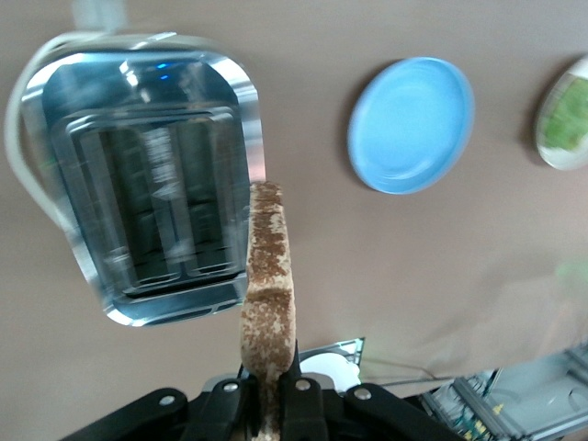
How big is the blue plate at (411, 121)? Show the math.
Actual size: about 19.7 cm
Edge pixels: (411, 59), (411, 192)
Size in pixels = 192 - 59 = 133 px
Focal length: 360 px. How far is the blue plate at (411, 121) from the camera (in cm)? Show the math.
Distance = focal length * actual size / size in pixels = 360 * 19.7 / 133 = 53.3 cm
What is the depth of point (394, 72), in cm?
46.8
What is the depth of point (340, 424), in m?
0.11
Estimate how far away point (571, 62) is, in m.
0.58
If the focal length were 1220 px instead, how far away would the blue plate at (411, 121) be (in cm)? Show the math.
Distance = focal length * actual size / size in pixels = 1220 * 19.7 / 133 = 180.7 cm
